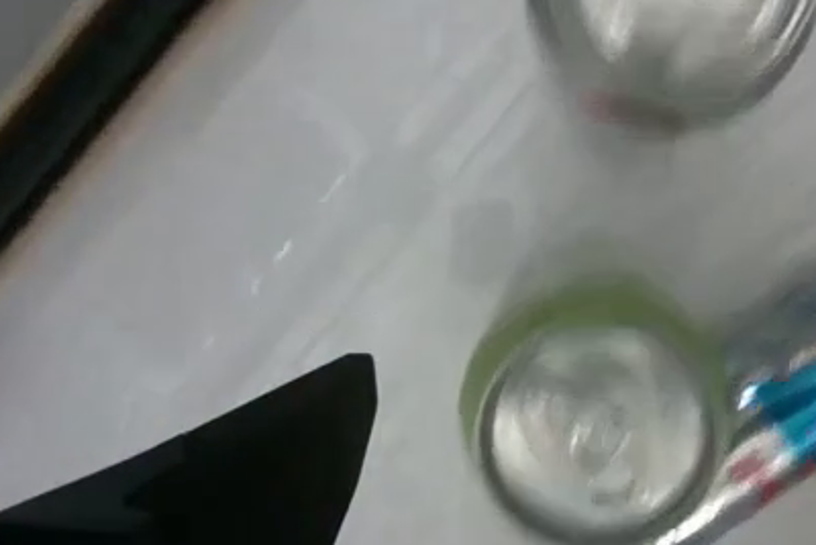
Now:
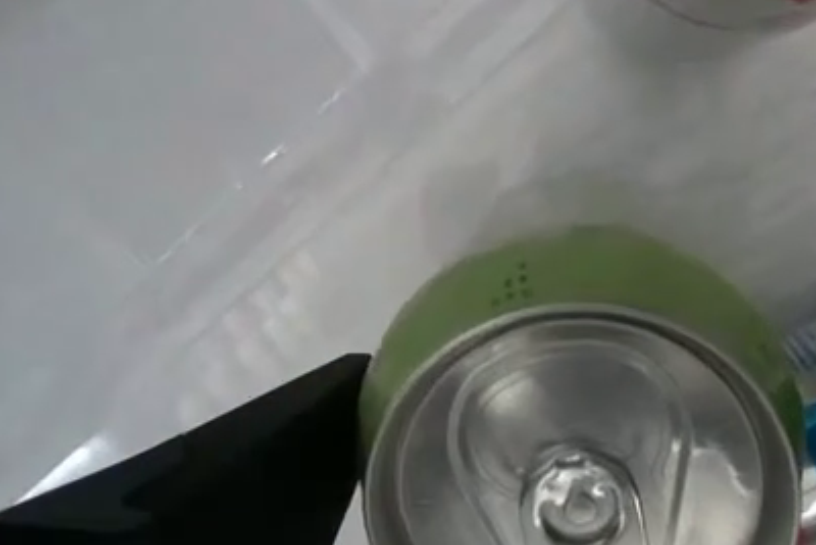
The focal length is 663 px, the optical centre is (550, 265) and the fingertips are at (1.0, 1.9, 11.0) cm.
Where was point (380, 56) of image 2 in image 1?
[373, 148]
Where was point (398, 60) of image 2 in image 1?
[389, 149]
